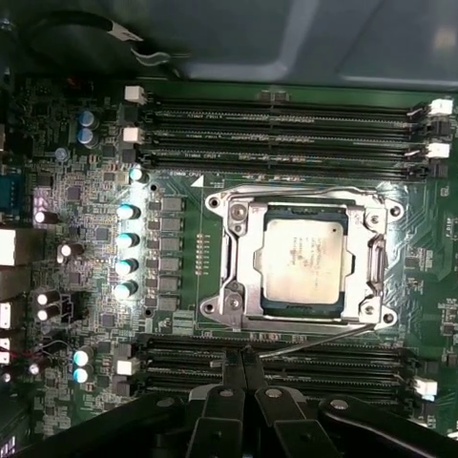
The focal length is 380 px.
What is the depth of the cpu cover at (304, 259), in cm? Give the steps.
True size ~ 8.4 cm
Edges: (222, 255), (387, 263)
Size in pixels = sqrt((387 - 222)**2 + (263 - 255)**2) = 165 px
Depth = focal length * true size / size in pixels = 380 * 8.4 / 165 = 19.3 cm
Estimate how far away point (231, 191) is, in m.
0.198
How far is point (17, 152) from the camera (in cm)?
18.7
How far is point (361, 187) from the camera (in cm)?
19.5
